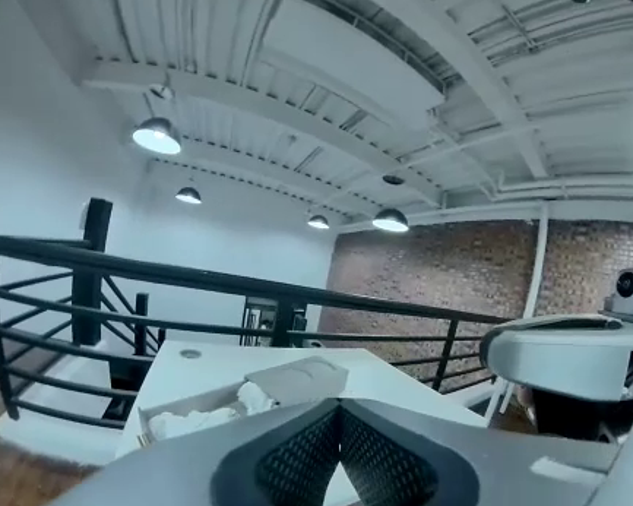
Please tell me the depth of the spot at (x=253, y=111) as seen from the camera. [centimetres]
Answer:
Approximately 255.9 centimetres
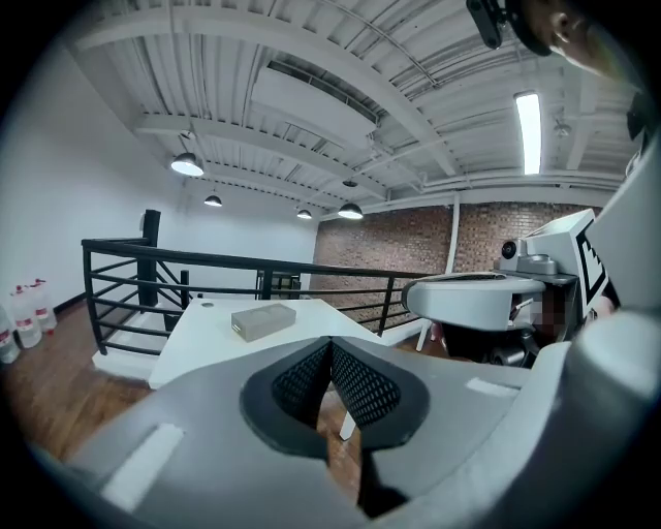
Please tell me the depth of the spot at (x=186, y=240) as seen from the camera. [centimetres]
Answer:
Approximately 457.6 centimetres
